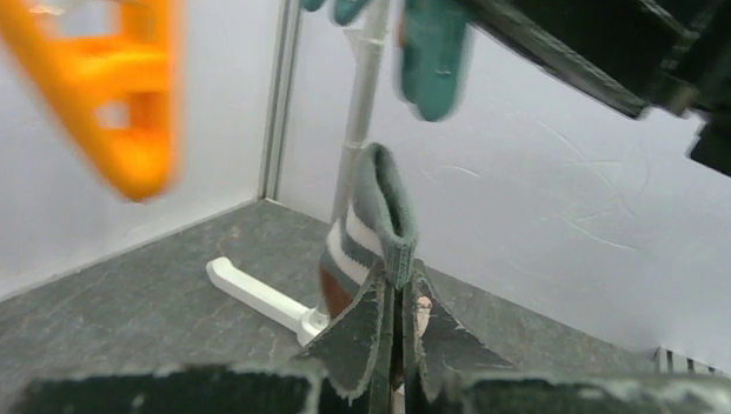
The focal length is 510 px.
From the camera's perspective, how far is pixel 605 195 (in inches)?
28.11

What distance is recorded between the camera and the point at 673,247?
0.688 metres

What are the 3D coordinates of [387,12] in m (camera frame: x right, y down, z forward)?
(0.021, -0.174, 0.453)

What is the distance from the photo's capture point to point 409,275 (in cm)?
12.3

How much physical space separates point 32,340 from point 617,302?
2.475ft

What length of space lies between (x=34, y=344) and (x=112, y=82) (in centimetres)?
57.9

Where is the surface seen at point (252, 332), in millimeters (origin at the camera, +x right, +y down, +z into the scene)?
(-134, 150, 620)

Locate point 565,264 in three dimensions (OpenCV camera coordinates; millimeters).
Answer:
(313, 89, 769)

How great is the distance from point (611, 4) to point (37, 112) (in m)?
0.630

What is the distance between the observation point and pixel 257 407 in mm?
33

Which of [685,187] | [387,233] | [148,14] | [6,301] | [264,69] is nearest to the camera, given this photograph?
[148,14]

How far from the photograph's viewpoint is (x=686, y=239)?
2.222 ft

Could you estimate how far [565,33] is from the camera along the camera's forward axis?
0.430 ft

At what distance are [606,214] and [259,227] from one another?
54.8 centimetres

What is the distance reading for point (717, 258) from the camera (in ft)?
2.183

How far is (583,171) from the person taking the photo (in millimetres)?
721

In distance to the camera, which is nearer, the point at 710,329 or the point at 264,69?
the point at 710,329

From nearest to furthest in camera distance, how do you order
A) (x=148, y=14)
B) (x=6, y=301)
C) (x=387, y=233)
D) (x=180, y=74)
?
(x=148, y=14) < (x=387, y=233) < (x=6, y=301) < (x=180, y=74)

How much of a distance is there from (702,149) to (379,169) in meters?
0.186

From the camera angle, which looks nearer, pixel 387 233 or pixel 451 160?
pixel 387 233

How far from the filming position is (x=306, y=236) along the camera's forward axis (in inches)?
33.89

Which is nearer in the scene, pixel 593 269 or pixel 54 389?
pixel 54 389

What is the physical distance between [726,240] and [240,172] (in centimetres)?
77.3
